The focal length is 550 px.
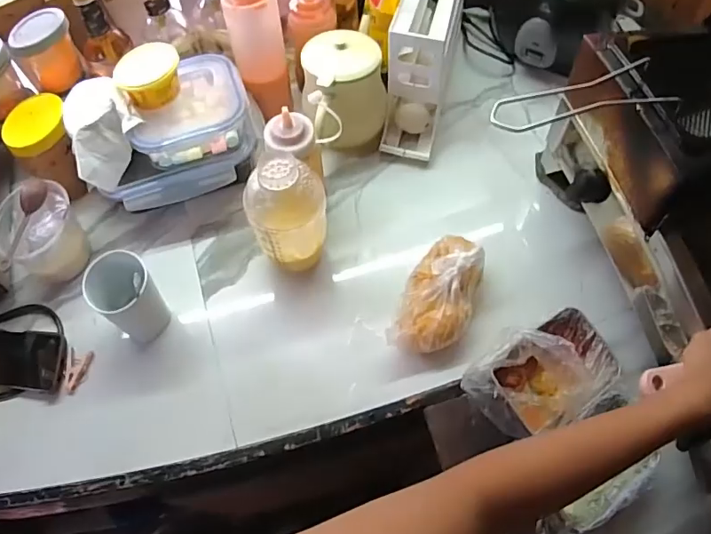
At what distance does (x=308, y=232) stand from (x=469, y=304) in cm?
19.8

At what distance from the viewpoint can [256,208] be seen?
0.56m

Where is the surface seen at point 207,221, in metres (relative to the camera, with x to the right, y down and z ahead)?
(-0.199, -0.061, 0.720)

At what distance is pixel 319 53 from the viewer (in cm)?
65.2

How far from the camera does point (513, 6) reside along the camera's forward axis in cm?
75.7

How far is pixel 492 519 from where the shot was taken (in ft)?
1.11

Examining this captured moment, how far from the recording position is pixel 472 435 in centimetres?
59.0

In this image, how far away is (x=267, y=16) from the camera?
664mm

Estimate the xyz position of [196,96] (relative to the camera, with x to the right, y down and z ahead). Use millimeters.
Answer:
(-206, -226, 676)

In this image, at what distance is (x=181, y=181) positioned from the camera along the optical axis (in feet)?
2.15

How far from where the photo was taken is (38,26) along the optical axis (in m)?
0.60

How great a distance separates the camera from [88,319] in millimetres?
640

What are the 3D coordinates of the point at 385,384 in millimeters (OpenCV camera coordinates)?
(36, 132, 612)
